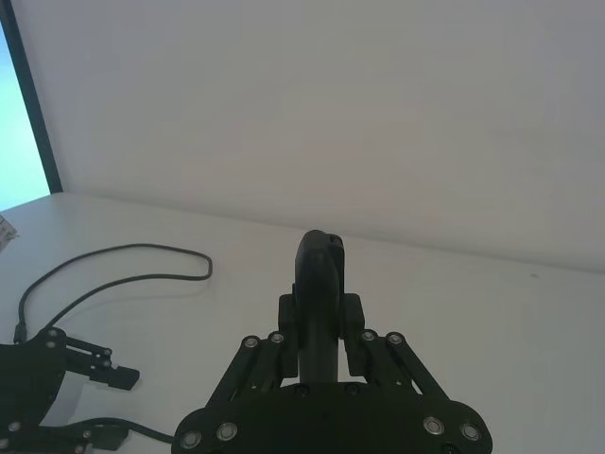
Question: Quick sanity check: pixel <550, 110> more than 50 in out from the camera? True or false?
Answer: false

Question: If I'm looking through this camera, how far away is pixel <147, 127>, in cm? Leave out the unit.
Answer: 64.2

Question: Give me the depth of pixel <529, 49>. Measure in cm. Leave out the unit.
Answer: 44.2

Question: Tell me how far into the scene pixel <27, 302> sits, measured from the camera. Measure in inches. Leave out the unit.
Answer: 17.0

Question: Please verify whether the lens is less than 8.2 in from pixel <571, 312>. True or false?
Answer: false

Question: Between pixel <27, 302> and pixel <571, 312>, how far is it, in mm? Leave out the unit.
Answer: 651

